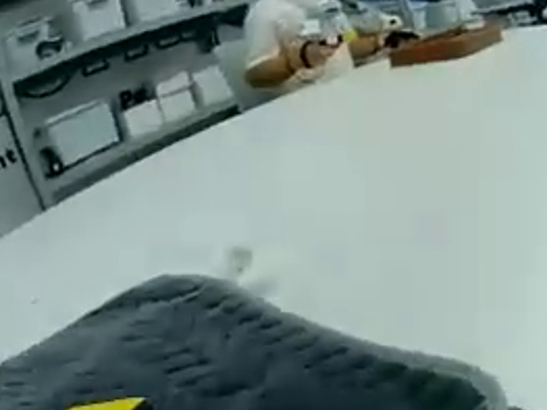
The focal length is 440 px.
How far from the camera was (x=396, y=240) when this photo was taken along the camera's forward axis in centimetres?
30.5

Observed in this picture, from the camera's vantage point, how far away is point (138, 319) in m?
0.31

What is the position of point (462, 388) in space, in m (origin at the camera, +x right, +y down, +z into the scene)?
(0.070, 0.071, 0.147)

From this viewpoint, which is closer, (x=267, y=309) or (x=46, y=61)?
(x=267, y=309)

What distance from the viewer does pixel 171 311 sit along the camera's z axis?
0.30 metres

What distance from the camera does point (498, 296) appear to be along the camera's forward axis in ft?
0.69

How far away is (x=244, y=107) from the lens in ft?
5.83

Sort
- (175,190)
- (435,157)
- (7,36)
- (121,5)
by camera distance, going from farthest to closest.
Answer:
1. (121,5)
2. (7,36)
3. (175,190)
4. (435,157)

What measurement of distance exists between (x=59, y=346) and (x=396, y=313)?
254 mm

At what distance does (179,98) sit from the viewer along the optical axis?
2.56 m

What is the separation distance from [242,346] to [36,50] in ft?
7.04

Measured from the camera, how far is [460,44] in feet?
3.52

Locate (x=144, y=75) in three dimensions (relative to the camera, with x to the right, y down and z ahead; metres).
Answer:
(-0.879, -0.842, 2.765)

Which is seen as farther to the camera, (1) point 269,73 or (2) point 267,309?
(1) point 269,73

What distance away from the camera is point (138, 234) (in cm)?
53.6

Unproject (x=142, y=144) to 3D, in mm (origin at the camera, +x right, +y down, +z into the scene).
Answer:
(-725, -325, 2333)

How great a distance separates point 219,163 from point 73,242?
0.899 feet

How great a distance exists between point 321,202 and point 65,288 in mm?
299

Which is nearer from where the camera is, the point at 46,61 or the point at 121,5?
the point at 46,61

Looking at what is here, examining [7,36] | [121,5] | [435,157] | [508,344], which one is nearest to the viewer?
[508,344]

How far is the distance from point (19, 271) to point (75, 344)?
37.2 centimetres

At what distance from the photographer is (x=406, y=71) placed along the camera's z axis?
1.09 m

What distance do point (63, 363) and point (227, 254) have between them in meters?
0.17
